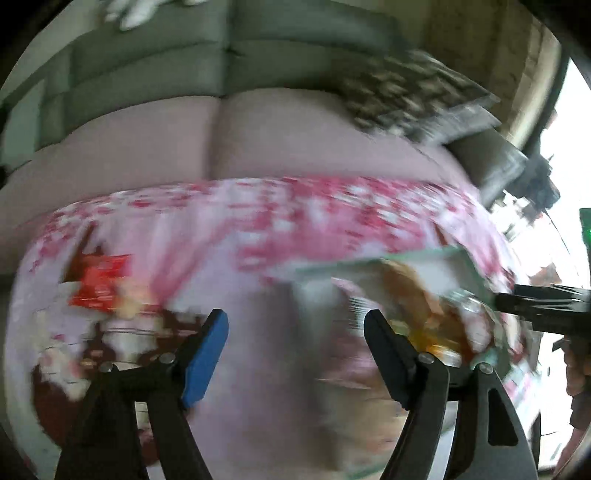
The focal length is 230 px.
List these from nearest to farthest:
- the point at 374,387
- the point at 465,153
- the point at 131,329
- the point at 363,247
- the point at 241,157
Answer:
the point at 374,387 < the point at 131,329 < the point at 363,247 < the point at 241,157 < the point at 465,153

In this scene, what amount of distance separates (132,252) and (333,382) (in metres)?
0.28

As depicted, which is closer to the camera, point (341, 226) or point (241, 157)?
point (341, 226)

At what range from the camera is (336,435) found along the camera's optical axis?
0.17m

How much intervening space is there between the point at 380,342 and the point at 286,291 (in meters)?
0.17

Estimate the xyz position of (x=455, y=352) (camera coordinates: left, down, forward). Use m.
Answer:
(-0.187, 0.113, 0.197)

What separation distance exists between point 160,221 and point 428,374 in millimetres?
335

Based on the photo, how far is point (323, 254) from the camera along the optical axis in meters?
0.29

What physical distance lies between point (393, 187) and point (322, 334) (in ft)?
1.07

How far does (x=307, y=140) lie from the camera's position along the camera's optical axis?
447 mm

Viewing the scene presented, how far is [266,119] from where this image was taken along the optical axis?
0.49 metres

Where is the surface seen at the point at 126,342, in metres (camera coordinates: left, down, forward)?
(0.188, 0.098, 0.189)

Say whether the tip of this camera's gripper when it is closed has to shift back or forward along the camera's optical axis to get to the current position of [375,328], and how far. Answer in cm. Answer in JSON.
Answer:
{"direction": "back", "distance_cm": 2.8}

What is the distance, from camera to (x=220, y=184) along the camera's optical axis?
1.122ft

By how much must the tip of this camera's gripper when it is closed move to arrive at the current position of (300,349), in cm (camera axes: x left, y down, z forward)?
(-0.7, 6.4, 9.2)

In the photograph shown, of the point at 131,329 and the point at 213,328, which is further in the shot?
the point at 131,329

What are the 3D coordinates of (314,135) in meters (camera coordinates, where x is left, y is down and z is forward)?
(-0.044, -0.267, 0.460)

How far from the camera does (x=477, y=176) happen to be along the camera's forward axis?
0.51m

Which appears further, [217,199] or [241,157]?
[241,157]

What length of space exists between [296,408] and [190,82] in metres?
0.96

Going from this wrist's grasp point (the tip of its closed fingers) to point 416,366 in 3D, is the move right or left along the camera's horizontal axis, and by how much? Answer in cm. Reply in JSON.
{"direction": "right", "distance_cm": 4.7}

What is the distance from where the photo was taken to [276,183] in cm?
36.4

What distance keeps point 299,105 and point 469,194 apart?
1.902 ft

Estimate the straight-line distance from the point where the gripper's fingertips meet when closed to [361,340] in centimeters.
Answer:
9.7

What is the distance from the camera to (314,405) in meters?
0.19

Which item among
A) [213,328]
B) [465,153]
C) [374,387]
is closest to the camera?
[213,328]

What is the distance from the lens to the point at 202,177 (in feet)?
1.34
